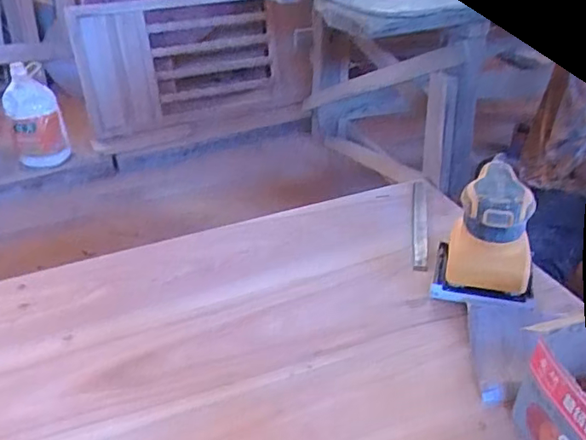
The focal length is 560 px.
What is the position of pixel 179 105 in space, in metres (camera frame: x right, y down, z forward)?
(-0.526, -0.530, 2.575)

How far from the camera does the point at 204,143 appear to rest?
7.388 ft

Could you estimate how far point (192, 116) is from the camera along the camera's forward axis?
2.367m

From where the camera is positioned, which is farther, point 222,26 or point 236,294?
point 222,26

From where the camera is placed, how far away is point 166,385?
565 millimetres

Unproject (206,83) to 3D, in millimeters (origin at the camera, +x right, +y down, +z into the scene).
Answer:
(-383, -601, 2465)

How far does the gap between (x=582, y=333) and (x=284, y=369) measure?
281 mm

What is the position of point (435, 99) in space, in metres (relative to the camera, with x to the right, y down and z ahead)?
(0.325, -0.275, 1.270)

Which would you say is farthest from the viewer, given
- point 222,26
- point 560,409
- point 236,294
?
point 222,26

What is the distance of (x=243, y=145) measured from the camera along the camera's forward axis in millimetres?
2244

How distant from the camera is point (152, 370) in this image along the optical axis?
1.911ft

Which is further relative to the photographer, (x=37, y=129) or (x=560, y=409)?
(x=37, y=129)

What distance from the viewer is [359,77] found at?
158.4 cm

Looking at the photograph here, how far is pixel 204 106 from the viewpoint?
252.0 centimetres

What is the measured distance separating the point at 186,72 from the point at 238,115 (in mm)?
334

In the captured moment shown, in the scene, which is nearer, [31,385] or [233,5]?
[31,385]

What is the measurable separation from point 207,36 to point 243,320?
6.405ft

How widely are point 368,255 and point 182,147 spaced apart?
1587mm

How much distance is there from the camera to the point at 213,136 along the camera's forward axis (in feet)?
7.559

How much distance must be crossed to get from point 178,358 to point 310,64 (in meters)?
1.476

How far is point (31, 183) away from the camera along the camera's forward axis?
82.52 inches

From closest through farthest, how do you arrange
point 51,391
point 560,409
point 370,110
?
1. point 560,409
2. point 51,391
3. point 370,110

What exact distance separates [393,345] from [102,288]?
14.54 inches
